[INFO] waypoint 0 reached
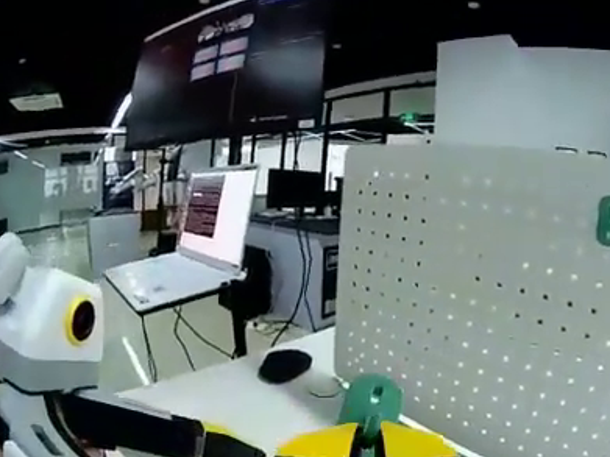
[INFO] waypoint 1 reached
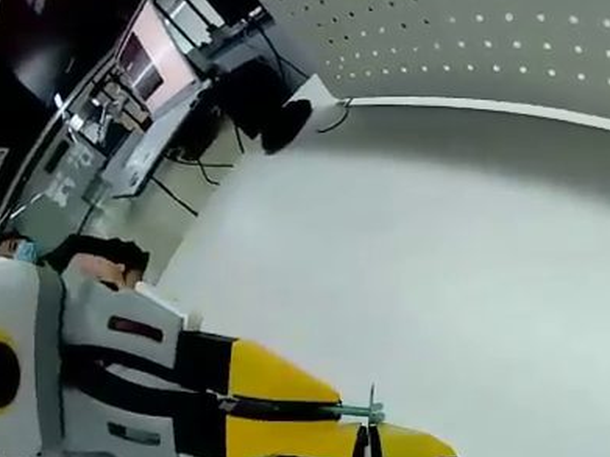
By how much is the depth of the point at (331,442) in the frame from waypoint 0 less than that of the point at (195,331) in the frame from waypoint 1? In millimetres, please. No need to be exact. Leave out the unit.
43
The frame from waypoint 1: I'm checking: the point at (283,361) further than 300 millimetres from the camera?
no
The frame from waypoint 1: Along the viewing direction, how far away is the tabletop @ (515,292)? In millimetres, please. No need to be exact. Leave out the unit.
172
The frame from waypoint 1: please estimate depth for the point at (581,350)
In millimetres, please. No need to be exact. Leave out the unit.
126
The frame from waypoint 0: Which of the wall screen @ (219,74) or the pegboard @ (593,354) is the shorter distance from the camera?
pegboard
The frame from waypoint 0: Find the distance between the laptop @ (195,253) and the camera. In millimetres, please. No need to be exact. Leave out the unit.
844
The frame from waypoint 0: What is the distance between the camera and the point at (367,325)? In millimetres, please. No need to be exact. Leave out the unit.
440
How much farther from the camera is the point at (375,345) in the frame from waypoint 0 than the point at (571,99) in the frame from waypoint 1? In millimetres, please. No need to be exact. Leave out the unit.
239
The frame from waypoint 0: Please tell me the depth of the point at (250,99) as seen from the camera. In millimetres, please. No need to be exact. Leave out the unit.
626
